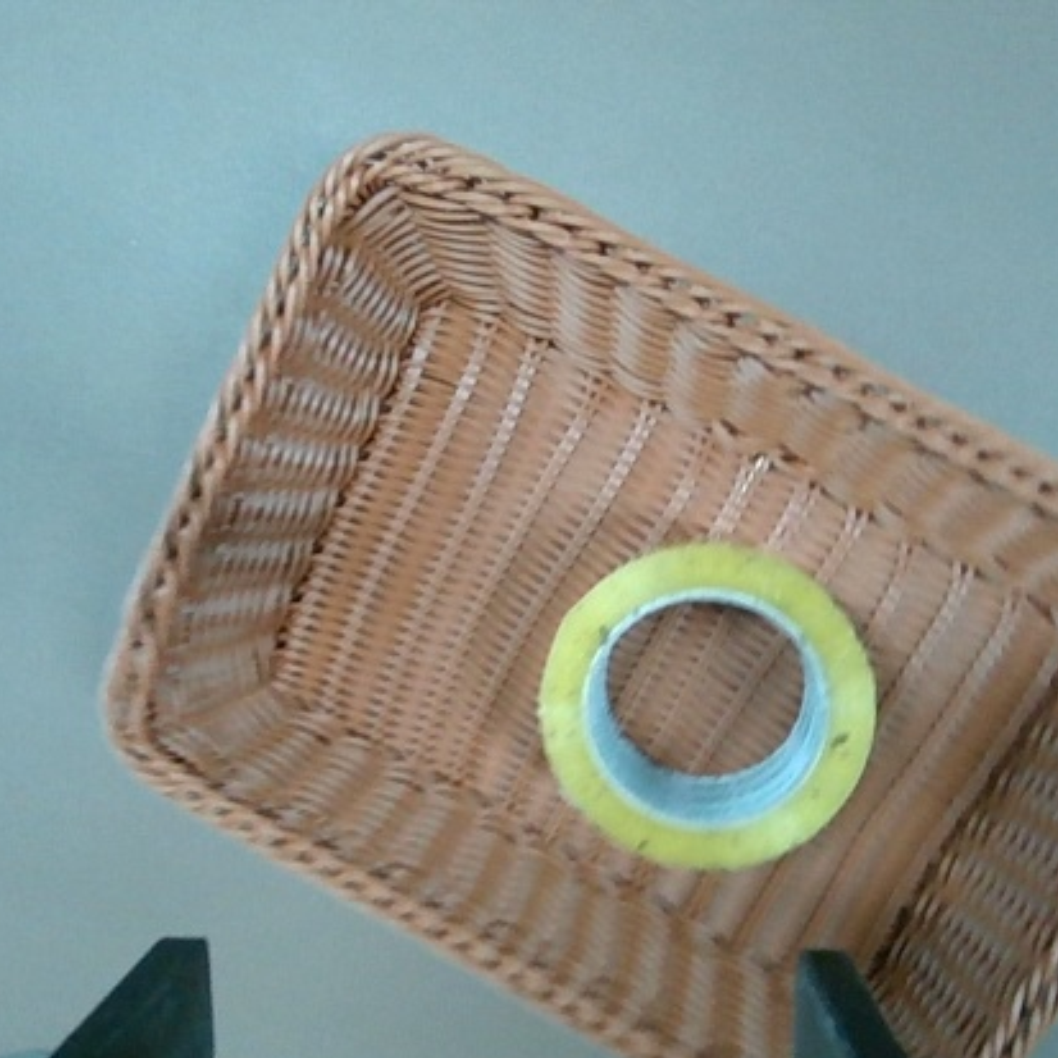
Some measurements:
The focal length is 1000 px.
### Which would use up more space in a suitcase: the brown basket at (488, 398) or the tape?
the brown basket

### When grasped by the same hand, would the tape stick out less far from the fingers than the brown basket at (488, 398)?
yes

